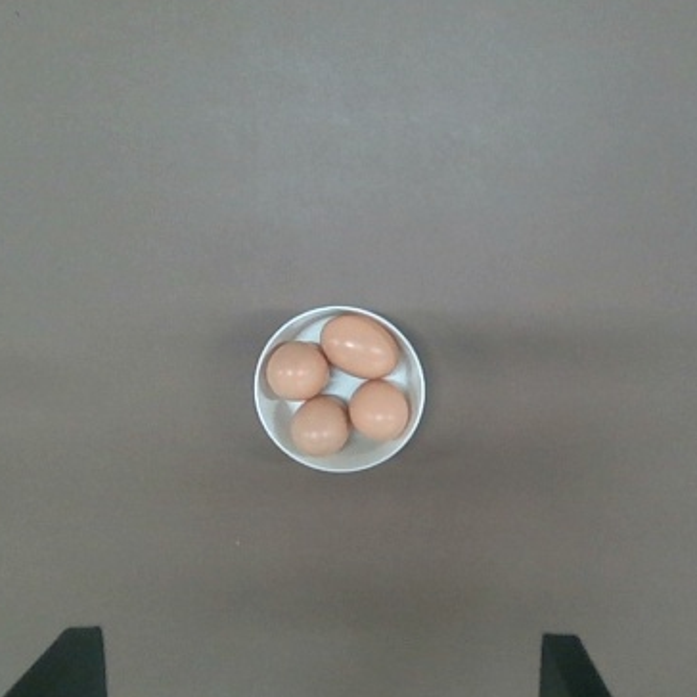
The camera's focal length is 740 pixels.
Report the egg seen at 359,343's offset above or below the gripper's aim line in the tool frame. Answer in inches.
Up by 1.7 in.
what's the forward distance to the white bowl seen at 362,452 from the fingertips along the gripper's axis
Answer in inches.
~14.6 in.
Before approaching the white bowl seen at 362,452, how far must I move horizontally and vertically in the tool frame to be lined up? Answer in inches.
Right by 0.1 in, down by 1.4 in.
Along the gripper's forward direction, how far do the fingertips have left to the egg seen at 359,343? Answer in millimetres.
~354 mm.
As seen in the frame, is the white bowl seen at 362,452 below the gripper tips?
No.
